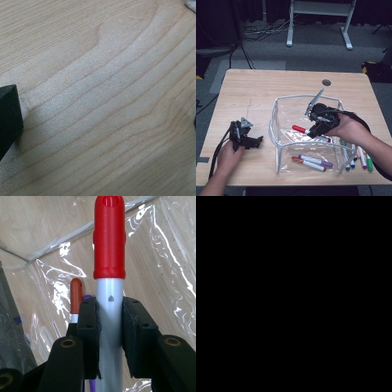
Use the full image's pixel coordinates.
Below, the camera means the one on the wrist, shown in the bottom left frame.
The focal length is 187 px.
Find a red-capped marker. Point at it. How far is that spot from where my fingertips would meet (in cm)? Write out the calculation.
Where the fingertips would meet: at (107, 309), depth ≈ 11.2 cm
Red-capped marker: at (109, 238), depth ≈ 9.7 cm
Ahead = object depth - fingertip depth = 9.7 - 11.2 = -1.5 cm
Right of the fingertips ≈ 0.0 cm
Down from the fingertips ≈ -3.8 cm
Straight-line distance = sqrt(ahead^2 + right^2 + down^2) = sqrt((-1.5)^2 + 0.0^2 + (-3.8)^2) = 4.1 cm
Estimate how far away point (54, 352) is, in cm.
6.5
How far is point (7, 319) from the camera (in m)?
0.275
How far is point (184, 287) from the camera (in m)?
0.236
